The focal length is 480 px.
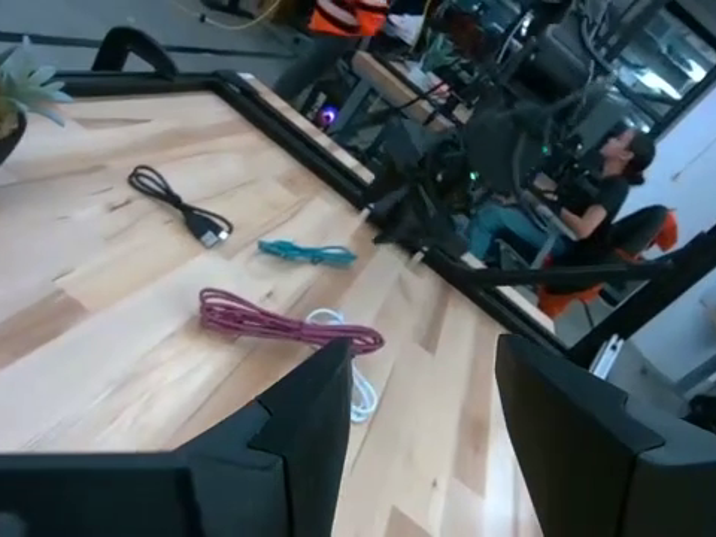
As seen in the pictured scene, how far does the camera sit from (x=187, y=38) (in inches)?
126.60

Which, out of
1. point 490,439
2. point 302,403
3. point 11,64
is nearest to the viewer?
point 302,403

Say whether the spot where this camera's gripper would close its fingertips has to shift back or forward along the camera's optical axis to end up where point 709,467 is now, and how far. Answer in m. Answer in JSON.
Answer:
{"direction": "back", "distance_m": 0.064}

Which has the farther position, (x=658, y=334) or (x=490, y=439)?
(x=658, y=334)

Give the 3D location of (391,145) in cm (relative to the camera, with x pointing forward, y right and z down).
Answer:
(52.8, 3.7, -13.4)

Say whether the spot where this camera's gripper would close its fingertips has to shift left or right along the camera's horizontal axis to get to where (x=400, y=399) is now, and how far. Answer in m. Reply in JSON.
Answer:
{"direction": "right", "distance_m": 0.028}

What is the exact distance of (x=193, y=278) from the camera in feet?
1.421

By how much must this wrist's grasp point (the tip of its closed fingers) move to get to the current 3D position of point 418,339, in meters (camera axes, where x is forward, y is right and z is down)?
(0.475, 0.059, 0.066)

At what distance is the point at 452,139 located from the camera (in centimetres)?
46.6

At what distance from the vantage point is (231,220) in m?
0.533

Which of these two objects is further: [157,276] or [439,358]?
[439,358]

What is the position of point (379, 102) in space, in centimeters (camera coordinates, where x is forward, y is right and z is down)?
(209.4, 9.6, -71.9)

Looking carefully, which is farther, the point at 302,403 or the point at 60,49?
the point at 60,49

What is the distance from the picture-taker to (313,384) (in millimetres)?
79

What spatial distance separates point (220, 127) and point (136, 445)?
493mm

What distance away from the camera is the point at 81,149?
0.468m

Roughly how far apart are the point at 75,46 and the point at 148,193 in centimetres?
231.5

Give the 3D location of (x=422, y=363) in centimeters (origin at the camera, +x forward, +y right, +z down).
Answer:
(55.4, 7.5, 10.9)

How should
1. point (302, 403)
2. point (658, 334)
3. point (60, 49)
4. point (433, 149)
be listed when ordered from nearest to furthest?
point (302, 403), point (433, 149), point (60, 49), point (658, 334)

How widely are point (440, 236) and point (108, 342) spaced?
310mm

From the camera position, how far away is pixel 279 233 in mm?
571

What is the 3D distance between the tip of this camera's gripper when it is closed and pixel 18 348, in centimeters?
29.2

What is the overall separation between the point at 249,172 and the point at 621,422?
2.035 ft

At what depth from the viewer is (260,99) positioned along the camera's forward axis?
801 millimetres

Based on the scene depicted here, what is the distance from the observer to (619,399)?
0.234 ft

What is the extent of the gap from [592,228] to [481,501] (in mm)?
1706

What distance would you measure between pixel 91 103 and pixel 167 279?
258 mm
